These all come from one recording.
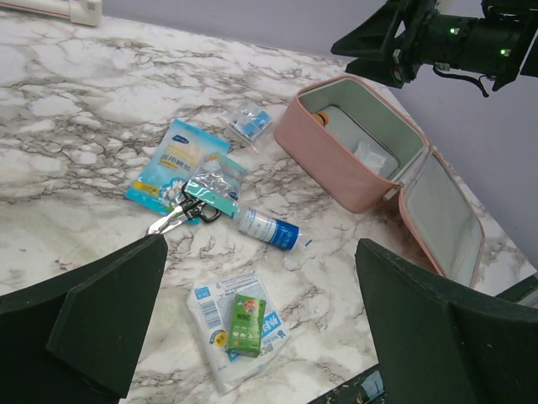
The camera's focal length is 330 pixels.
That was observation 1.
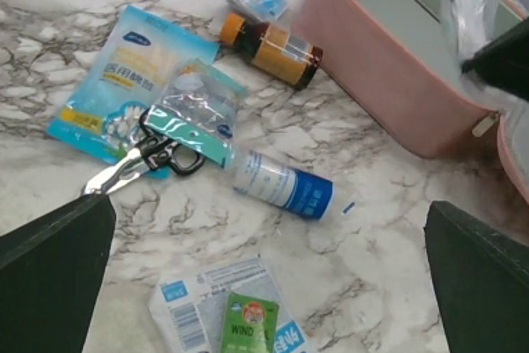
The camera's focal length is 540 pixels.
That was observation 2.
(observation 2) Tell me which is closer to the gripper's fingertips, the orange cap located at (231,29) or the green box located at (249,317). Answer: green box
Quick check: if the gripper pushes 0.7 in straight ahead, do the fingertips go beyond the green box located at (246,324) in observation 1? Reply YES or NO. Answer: NO
